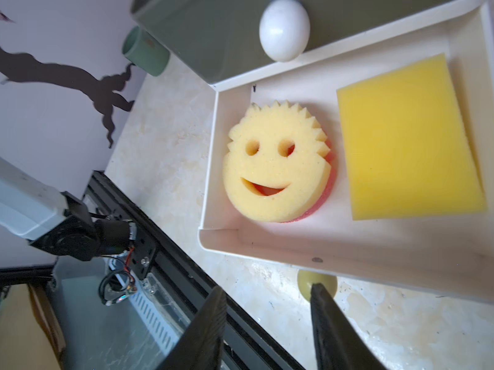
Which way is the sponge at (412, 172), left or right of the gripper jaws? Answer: Right.
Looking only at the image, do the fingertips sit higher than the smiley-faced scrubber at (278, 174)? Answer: No.
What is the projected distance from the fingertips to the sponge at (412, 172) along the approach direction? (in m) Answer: 0.060 metres.
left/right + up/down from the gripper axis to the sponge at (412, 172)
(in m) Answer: 0.093 metres right, then 0.032 metres up.
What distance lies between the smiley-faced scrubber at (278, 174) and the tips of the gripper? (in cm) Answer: 9.6 centimetres.
